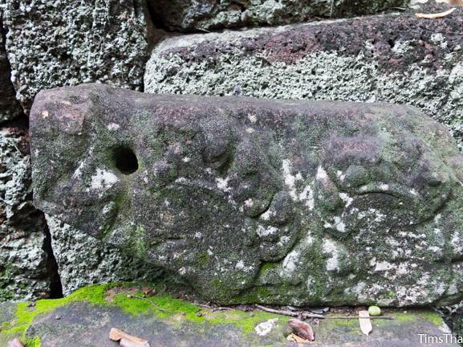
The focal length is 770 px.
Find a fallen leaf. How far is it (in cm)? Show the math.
Pixel: (435, 14)
Edge pixels: (416, 16), (456, 9)
Apparent span = √((456 - 416)² + (16 - 9)²) = 41 px
Physical span ≈ 7.1 cm
Depth = focal length × physical span / apparent span = 770 × 7.1 / 41 = 133.3 cm
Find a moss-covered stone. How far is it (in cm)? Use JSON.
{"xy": [268, 193], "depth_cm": 113.7}
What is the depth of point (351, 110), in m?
1.168
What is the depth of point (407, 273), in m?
1.161
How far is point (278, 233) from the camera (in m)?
1.146
